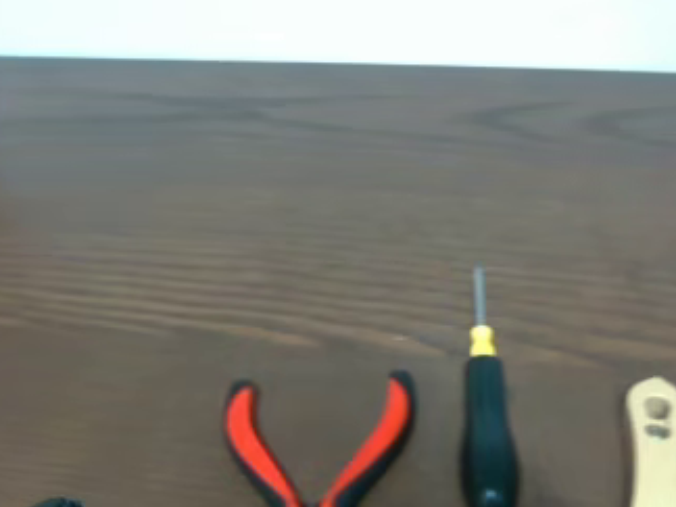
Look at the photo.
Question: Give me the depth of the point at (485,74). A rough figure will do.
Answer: ~60cm

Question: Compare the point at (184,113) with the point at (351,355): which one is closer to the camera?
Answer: The point at (351,355)

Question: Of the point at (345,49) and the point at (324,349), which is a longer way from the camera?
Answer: The point at (345,49)

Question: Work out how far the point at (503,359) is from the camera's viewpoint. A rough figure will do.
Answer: ~32cm

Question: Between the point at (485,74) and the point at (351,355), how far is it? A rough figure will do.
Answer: ~36cm

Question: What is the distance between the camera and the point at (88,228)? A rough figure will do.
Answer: ~45cm

